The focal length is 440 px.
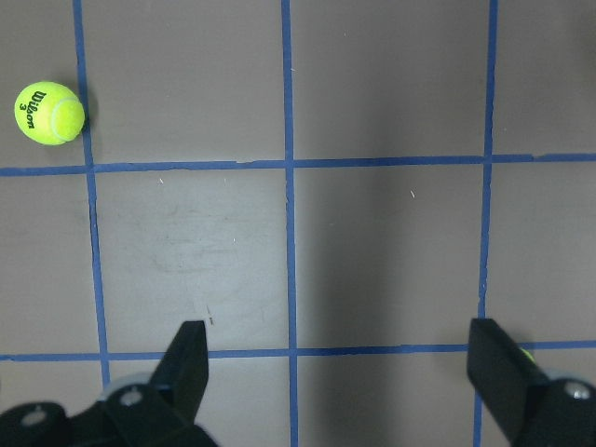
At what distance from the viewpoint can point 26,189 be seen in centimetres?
52.2

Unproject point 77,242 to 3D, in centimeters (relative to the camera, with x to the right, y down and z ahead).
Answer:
(-27.9, 2.5, 53.2)

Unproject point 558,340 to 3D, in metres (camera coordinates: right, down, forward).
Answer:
(0.324, 0.152, 0.556)

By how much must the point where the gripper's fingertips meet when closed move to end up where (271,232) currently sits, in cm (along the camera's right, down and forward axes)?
(-5.3, -2.6, 37.4)

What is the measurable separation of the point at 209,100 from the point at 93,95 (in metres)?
0.136

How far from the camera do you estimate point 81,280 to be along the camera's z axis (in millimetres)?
538

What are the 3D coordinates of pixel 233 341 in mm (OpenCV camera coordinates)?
(-92, 151, 551)

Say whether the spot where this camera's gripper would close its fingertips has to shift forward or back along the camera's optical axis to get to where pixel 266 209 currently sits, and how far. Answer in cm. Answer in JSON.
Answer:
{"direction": "forward", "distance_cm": 37.0}

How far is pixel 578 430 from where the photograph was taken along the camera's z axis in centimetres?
8.4

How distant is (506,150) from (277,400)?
16.69 inches

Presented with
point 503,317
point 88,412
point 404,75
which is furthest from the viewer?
point 503,317

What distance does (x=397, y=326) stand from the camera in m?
0.551

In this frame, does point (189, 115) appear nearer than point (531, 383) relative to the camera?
No

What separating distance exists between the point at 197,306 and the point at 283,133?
239 mm

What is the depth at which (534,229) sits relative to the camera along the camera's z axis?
0.537 metres

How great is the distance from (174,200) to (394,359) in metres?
0.340

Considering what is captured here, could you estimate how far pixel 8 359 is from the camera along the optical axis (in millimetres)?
551

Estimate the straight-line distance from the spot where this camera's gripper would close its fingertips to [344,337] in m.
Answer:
0.410

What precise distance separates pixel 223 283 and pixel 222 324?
0.053 metres

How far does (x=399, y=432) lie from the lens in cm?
57.0

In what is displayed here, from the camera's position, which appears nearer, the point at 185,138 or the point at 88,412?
the point at 88,412

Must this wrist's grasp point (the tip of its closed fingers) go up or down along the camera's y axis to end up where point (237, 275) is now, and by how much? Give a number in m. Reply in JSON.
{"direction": "down", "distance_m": 0.028}

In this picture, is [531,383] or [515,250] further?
[515,250]

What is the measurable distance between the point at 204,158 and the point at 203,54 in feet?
0.393

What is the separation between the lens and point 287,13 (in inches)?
19.67

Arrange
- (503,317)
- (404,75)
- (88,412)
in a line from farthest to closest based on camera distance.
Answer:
(503,317) → (404,75) → (88,412)

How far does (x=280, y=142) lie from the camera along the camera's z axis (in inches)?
20.43
